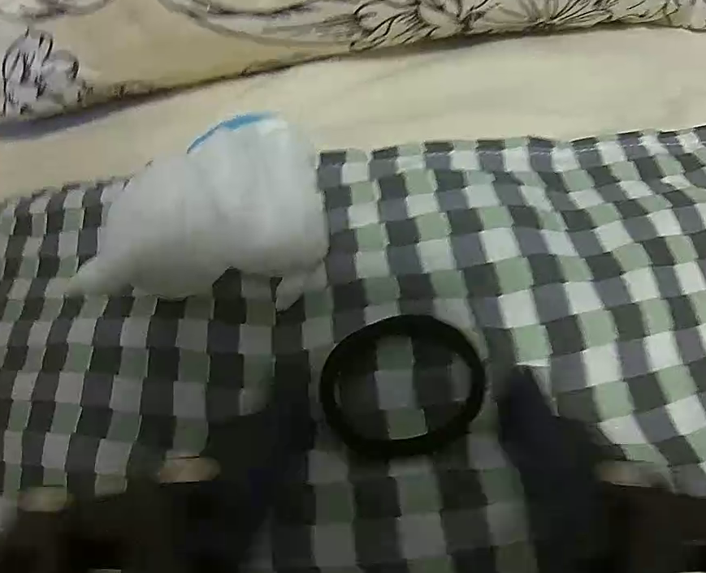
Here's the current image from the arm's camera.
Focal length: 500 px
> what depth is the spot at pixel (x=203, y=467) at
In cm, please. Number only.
8.2
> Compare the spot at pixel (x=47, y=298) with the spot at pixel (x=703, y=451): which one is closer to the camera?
spot at pixel (x=703, y=451)
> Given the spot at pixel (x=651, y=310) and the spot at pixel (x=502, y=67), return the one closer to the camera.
spot at pixel (x=651, y=310)
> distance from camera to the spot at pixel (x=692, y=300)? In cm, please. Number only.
12.0
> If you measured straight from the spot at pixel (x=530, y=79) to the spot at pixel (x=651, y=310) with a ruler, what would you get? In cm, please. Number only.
12.7
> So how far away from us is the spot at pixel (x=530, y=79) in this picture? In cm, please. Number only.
19.9
